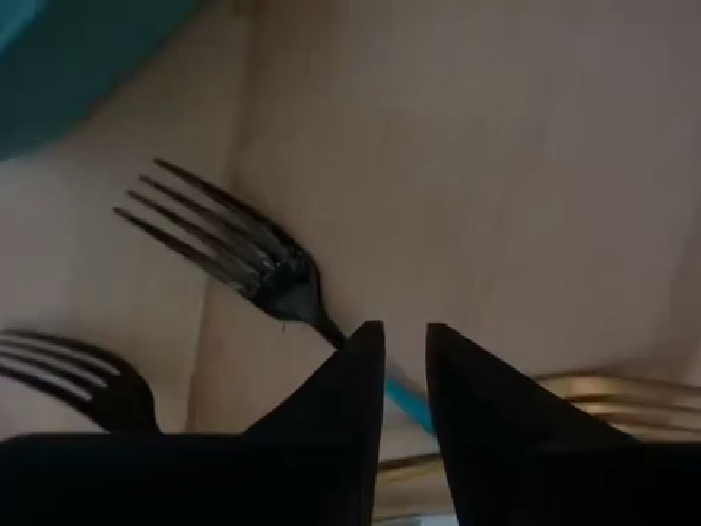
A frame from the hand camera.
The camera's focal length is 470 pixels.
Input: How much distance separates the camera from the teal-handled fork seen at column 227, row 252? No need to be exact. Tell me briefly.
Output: 13 cm.
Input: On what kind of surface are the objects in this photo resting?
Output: The objects rest on a pale, light brownish surface that looks like wood.
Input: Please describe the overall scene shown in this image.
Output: The dimly lit image shows several forks on a pale surface, including a dark one with a teal handle near the centre, another dark one at the left and a gold-coloured one at the right. Part of a teal object is visible in the upper left corner. The two dark fingers of a gripper extend into view from the bottom.
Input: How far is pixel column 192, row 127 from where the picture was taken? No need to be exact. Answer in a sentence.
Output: It's about 13 cm away.
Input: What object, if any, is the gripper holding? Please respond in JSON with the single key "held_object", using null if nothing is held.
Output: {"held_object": null}
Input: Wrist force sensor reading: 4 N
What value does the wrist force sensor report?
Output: 4 N
